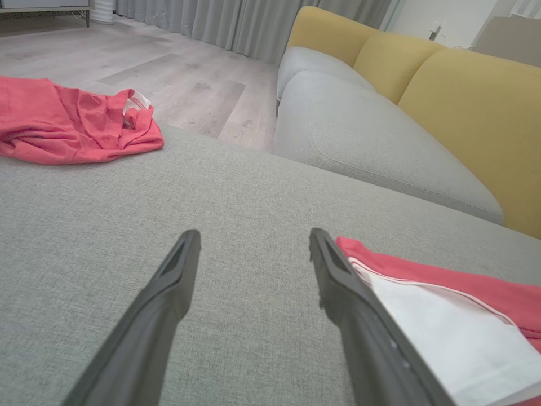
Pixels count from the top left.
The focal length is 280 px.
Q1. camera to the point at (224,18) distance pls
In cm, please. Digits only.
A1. 321.0

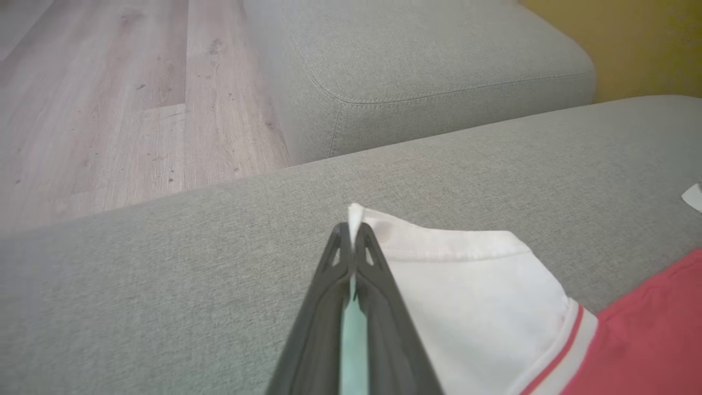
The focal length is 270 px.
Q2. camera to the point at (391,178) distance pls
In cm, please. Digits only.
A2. 23.0

